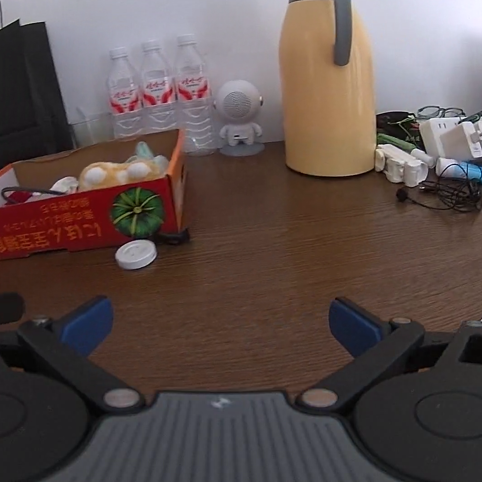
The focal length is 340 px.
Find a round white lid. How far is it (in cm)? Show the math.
Pixel: (134, 255)
Opposite edges: (115, 260), (156, 249)
Size in the image = √((156 − 115)² + (260 − 249)²) = 42 px
True size ≈ 4.2 cm
Depth = focal length × true size ÷ size in the image = 340 × 4.2 ÷ 42 = 34.0 cm
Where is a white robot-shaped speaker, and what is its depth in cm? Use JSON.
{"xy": [238, 116], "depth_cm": 56.4}
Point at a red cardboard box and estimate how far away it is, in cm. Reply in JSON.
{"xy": [38, 235], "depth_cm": 34.1}
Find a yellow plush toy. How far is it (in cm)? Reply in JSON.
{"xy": [114, 172], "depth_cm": 36.1}
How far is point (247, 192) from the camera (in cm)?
44.4
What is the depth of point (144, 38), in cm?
55.2
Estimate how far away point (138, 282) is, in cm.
29.5
